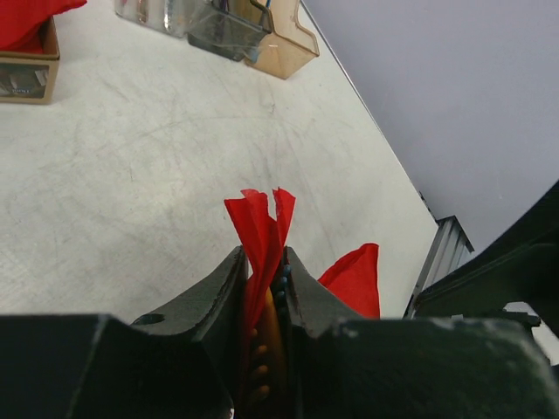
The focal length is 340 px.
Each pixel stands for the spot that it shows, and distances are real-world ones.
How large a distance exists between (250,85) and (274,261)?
38.4 centimetres

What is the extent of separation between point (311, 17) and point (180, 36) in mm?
335

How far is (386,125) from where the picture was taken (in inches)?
27.09

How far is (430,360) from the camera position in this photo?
3.0 cm

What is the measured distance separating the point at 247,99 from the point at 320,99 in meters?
0.154

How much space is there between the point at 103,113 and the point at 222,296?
287mm

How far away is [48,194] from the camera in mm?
265

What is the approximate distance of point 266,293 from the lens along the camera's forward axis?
106mm

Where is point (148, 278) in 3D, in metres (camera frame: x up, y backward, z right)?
(-0.056, -0.296, -0.111)

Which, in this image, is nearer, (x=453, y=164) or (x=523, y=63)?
(x=523, y=63)

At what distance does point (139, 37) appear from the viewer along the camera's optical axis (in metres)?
0.358

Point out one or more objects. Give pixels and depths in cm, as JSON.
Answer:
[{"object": "napkin", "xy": [260, 229], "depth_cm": 11.3}]

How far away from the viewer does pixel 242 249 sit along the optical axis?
137 millimetres

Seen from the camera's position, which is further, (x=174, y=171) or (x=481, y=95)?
(x=481, y=95)

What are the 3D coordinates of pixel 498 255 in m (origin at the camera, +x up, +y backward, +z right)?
(-0.021, -0.171, 0.111)

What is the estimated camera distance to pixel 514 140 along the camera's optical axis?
58.0cm

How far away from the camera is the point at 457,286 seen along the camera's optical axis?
0.174 meters

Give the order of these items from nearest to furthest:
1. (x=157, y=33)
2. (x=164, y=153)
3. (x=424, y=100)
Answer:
1. (x=164, y=153)
2. (x=157, y=33)
3. (x=424, y=100)
